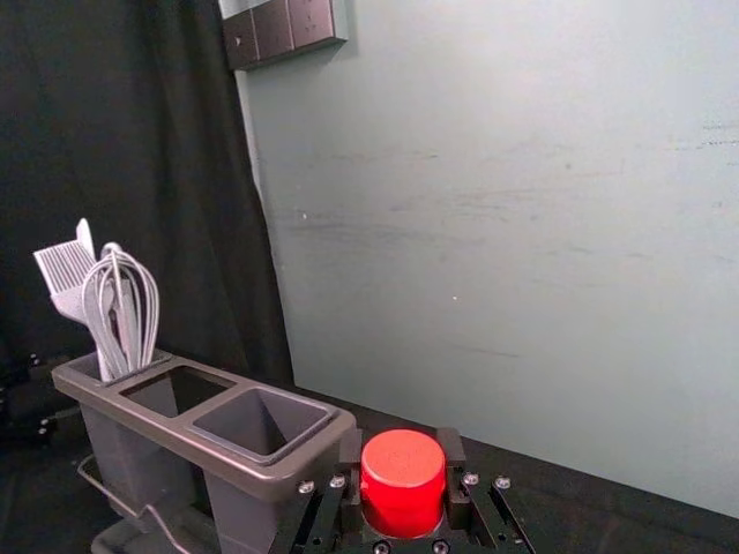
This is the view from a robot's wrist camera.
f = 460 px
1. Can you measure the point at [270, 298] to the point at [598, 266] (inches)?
25.4 inches.
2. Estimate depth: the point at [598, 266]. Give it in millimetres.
624 millimetres.
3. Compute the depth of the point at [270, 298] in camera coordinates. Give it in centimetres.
98.9 centimetres.
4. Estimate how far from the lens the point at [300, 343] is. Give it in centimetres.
102.5 centimetres.
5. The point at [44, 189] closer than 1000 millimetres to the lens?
Yes.
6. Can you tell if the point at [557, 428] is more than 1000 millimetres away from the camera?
No.
